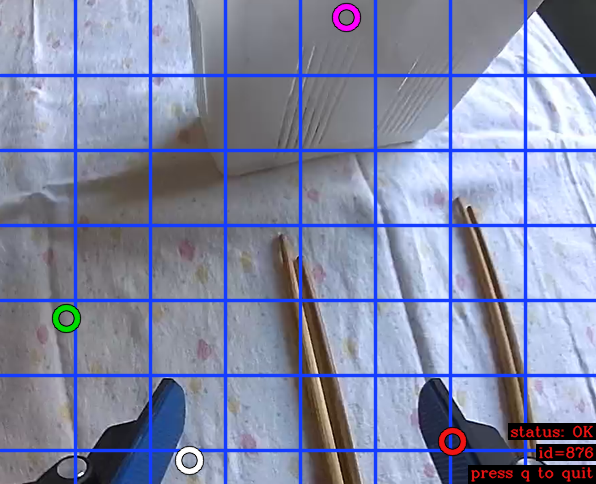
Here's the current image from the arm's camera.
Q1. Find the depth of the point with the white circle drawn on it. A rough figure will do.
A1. From where the picture was taken, the point with the white circle drawn on it is about 0.17m away.

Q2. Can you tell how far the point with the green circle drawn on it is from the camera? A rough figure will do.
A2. The point with the green circle drawn on it lies at roughly 0.18m from the camera.

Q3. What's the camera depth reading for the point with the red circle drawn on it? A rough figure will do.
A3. The point with the red circle drawn on it has a depth from the camera of 0.08m.

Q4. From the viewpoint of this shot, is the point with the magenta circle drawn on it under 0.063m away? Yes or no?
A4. no

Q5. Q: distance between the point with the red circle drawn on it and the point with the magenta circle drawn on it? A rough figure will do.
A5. The direct distance between the point with the red circle drawn on it and the point with the magenta circle drawn on it works out to 0.13m.

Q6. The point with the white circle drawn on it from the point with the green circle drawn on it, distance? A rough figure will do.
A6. The segment joining the point with the white circle drawn on it and the point with the green circle drawn on it has a length of 0.09m.

